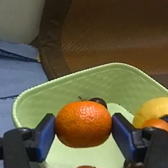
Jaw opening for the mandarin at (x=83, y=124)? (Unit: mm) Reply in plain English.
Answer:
The breadth of the mandarin at (x=83, y=124) is about 35 mm.
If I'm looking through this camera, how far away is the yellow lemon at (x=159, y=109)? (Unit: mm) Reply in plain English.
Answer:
From the viewpoint of this photo, the yellow lemon at (x=159, y=109) is 201 mm away.
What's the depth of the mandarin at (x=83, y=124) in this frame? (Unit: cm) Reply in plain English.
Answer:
The mandarin at (x=83, y=124) lies at roughly 13 cm from the camera.
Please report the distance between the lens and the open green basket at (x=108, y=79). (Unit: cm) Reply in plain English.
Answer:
The depth of the open green basket at (x=108, y=79) is 27 cm.
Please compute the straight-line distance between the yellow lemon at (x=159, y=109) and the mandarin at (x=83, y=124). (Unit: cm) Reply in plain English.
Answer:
Straight-line distance, the yellow lemon at (x=159, y=109) to the mandarin at (x=83, y=124): 10 cm.
